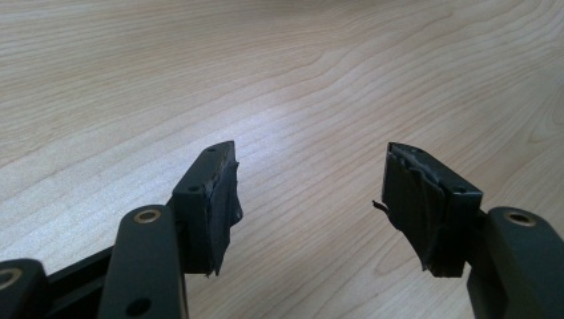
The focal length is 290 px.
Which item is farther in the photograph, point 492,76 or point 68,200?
point 492,76

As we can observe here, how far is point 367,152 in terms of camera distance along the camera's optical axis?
17.9cm

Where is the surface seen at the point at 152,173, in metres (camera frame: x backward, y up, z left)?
(-0.136, -0.007, 0.061)

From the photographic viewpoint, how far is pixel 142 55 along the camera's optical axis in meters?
0.154

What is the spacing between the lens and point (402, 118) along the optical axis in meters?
0.198

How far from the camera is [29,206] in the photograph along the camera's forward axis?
0.117 meters

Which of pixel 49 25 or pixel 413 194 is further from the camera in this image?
pixel 49 25

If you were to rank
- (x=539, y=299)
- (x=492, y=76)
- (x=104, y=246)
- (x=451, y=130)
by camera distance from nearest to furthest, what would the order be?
(x=539, y=299) → (x=104, y=246) → (x=451, y=130) → (x=492, y=76)

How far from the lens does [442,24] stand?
0.249m

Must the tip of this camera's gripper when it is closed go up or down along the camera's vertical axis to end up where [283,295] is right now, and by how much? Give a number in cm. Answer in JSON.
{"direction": "down", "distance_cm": 6.3}

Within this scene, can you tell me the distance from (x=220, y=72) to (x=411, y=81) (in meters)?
0.140

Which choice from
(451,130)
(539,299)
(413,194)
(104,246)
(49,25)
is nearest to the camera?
(539,299)

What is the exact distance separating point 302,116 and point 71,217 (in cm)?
12.4

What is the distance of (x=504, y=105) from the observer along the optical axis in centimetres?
23.8

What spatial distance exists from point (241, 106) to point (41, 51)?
0.099 metres

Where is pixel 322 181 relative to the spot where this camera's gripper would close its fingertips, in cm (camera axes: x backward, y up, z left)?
(-5.1, -1.0, -1.3)

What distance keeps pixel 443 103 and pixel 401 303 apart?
147 mm

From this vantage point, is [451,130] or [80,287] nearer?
[80,287]

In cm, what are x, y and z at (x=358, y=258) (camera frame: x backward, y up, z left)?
(-15.4, -5.3, -4.1)

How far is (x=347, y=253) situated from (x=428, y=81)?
5.85 inches

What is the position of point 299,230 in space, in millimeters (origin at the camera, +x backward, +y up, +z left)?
(-149, -37, -9)

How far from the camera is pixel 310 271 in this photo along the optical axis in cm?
14.4

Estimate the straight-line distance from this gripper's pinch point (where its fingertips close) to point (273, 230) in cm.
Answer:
5.0

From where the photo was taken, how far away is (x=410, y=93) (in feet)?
0.683

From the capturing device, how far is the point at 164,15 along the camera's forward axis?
0.546 feet

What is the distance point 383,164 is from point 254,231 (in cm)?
9.2

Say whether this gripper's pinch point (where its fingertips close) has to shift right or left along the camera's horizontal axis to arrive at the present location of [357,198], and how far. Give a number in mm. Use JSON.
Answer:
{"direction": "right", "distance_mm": 33}
